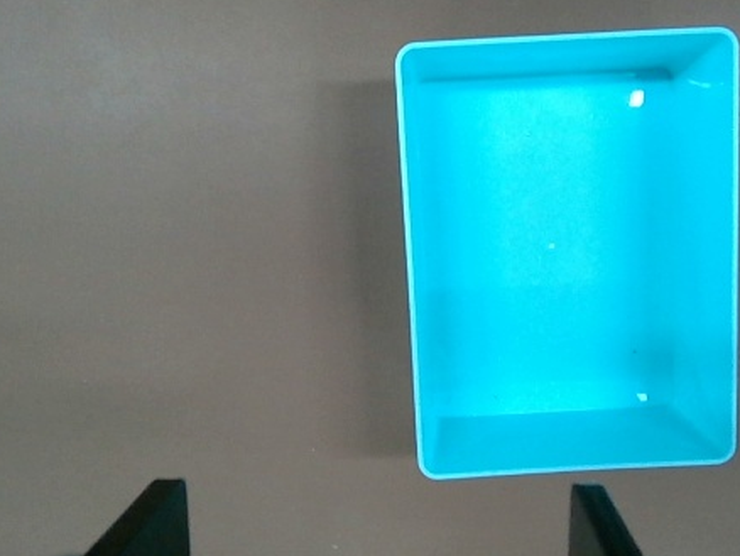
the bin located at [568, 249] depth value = 55.2 centimetres
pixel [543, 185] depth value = 54.6 centimetres
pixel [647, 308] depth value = 55.2 centimetres
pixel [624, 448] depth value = 49.6 centimetres
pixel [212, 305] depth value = 59.3 centimetres
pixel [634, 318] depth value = 55.5 centimetres
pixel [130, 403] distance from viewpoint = 61.4 centimetres
